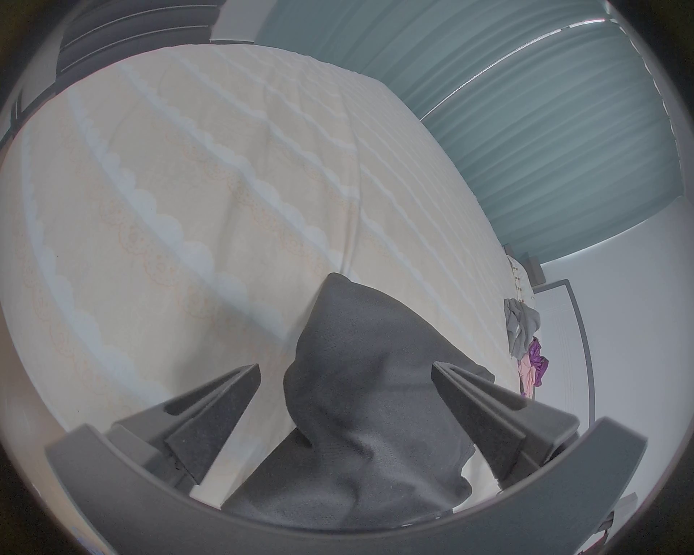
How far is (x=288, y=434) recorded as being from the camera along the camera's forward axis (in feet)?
0.306

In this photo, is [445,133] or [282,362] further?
[445,133]

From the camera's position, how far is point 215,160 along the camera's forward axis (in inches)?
4.43

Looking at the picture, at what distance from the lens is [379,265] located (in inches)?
7.59

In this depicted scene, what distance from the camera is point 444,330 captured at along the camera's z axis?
23.7 cm

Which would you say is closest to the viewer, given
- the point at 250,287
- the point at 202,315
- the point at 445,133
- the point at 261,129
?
the point at 202,315

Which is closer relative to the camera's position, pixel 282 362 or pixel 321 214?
pixel 282 362

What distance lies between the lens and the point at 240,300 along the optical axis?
0.342ft

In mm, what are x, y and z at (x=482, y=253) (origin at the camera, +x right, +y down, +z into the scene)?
(448, -80, 535)

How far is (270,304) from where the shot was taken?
0.115 m

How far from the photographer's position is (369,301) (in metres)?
0.152

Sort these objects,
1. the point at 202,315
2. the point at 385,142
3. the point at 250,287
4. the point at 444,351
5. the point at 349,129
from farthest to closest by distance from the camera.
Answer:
the point at 385,142 → the point at 349,129 → the point at 444,351 → the point at 250,287 → the point at 202,315

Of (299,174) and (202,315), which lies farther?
(299,174)

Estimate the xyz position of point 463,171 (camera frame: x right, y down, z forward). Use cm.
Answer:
(88.1, -80.1, 115.2)

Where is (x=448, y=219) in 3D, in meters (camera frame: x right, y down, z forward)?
(0.238, -0.136, 0.396)

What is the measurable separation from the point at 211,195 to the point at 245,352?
0.107m

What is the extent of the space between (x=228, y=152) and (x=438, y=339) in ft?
0.896

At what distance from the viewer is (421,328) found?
0.179 metres

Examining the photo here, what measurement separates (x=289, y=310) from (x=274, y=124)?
194 mm

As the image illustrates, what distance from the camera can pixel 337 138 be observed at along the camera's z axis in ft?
0.720

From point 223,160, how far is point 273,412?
0.183 metres

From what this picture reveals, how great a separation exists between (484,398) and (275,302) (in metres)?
0.121

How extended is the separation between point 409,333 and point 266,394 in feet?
0.427
